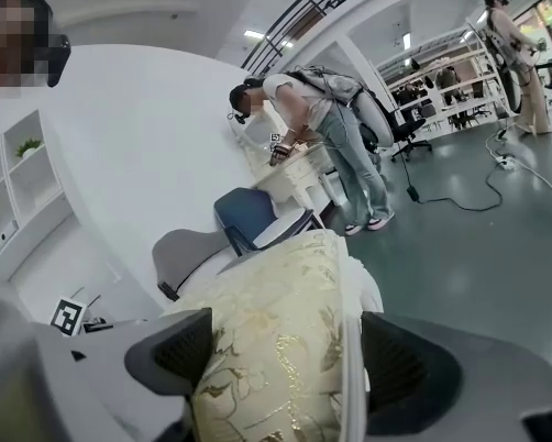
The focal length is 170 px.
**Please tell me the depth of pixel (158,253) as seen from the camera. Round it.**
86 cm

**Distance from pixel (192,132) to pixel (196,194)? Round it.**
52 cm

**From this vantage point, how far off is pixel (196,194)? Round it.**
112 cm

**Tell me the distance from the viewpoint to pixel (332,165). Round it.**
147 cm

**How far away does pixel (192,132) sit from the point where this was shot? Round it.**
118 cm

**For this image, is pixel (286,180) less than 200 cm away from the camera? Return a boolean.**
true

